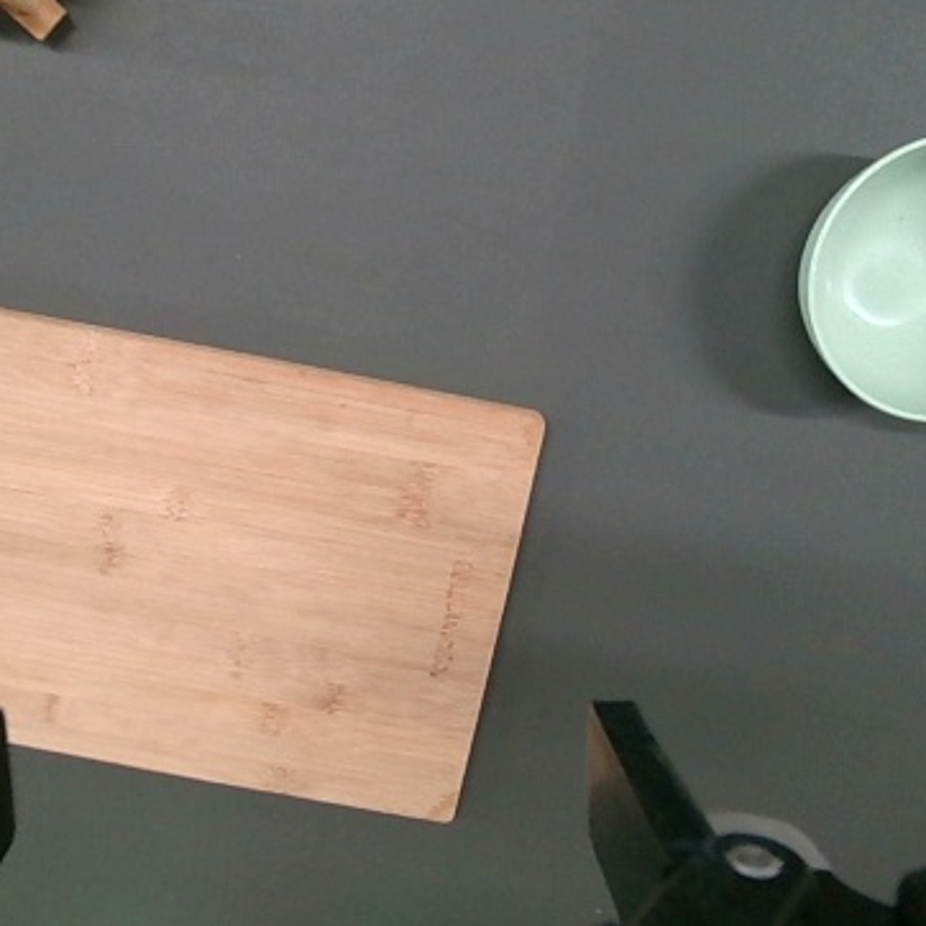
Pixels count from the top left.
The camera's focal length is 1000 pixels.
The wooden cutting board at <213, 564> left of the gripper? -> Yes
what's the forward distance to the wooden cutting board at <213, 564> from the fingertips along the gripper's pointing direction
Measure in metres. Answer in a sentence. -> The along-axis distance from the fingertips to the wooden cutting board at <213, 564> works out to 0.361 metres.
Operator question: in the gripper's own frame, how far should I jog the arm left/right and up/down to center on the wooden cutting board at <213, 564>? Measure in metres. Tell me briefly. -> It's 0.072 metres left and 0.060 metres down.
